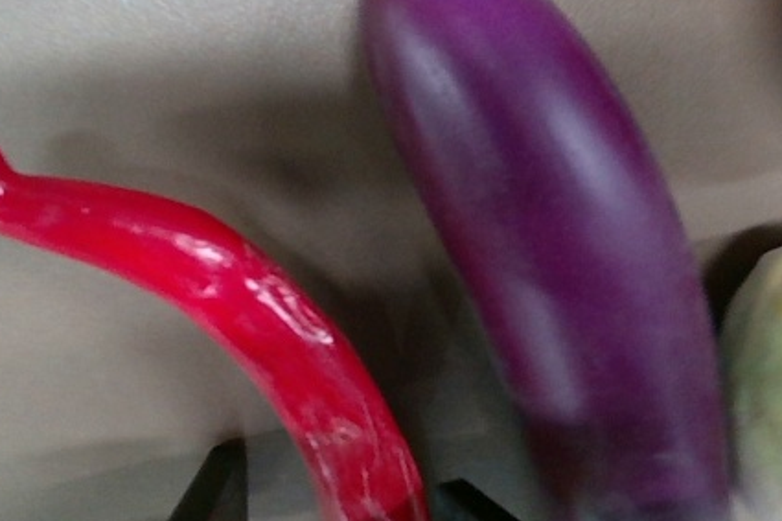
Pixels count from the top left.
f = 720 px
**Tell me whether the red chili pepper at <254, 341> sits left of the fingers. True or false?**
True

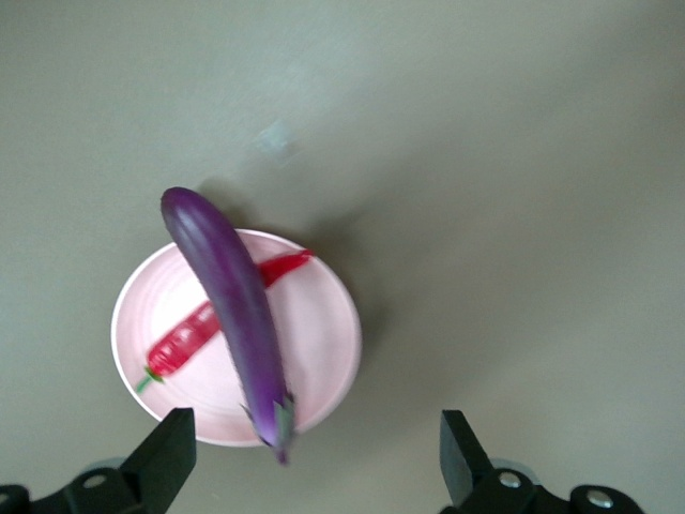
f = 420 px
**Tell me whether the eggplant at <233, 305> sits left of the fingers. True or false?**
True

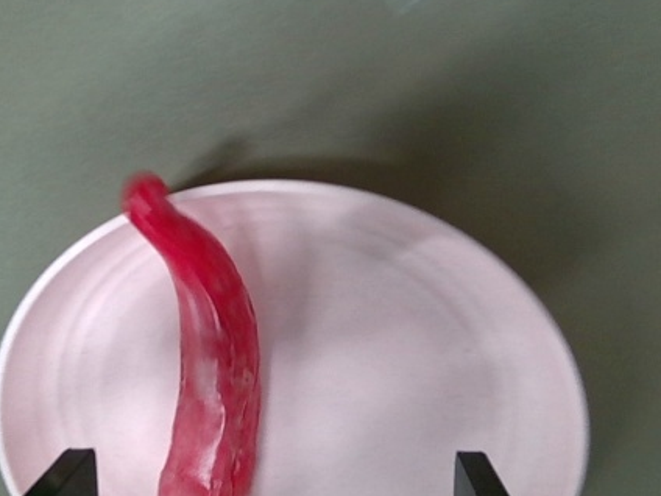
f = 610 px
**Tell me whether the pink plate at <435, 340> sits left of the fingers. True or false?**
False

